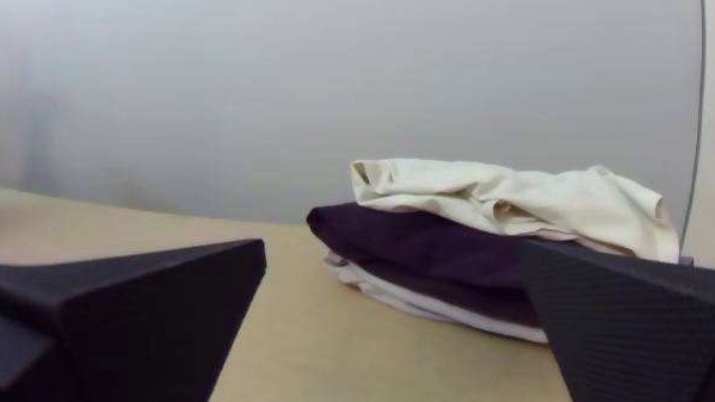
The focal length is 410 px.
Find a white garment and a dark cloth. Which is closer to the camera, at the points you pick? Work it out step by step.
White garment: pixel (592, 208), depth ~ 30.0 cm
Dark cloth: pixel (429, 254), depth ~ 34.4 cm
Compare the depths: 30.0 < 34.4
Closer: white garment
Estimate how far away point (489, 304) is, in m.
0.300
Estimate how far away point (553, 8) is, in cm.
63.2
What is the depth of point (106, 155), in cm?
69.9
